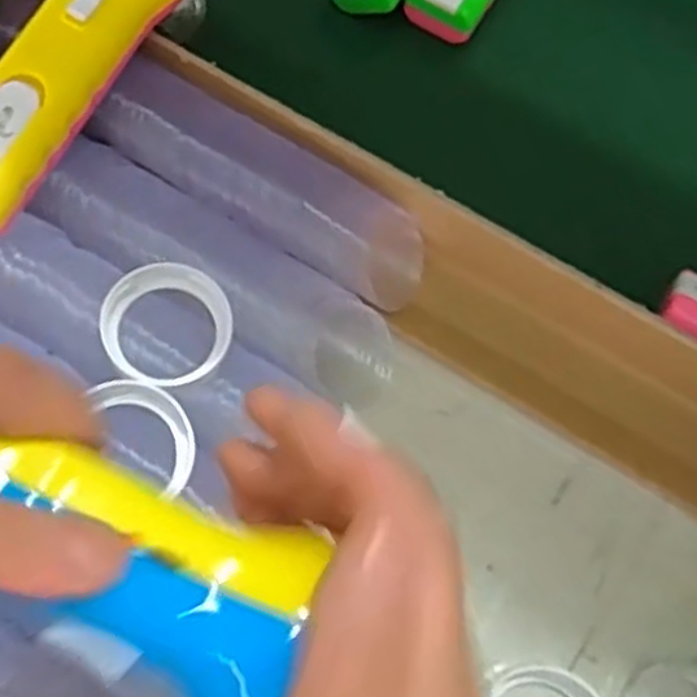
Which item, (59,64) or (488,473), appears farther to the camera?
(488,473)

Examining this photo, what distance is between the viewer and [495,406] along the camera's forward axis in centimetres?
41.9

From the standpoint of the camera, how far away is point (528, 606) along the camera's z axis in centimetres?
39.6

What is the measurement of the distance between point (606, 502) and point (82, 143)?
28.3cm

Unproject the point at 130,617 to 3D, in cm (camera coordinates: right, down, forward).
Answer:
(-4.9, 5.9, 20.3)

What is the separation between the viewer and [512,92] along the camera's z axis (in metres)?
0.543

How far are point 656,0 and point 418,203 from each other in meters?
0.261

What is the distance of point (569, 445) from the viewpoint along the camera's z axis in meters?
0.418

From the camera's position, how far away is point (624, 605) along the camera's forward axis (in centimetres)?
40.0

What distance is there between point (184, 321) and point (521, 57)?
0.952 ft

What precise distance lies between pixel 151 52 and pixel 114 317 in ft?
0.426

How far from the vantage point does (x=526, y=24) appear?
540 mm

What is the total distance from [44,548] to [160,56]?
0.936 ft

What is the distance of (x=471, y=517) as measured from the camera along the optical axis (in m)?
0.402

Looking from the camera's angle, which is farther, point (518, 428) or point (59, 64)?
point (518, 428)

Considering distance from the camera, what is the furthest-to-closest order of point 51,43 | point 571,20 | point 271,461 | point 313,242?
1. point 571,20
2. point 313,242
3. point 51,43
4. point 271,461

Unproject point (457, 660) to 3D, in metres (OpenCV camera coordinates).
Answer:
(0.021, 0.060, 0.189)

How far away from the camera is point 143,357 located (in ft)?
1.256

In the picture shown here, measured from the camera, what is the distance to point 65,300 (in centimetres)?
38.3

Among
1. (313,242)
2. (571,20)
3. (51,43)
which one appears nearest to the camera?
(51,43)

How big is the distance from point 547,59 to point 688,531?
11.16 inches

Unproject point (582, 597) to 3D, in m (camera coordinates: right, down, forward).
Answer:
(0.095, 0.100, 0.399)
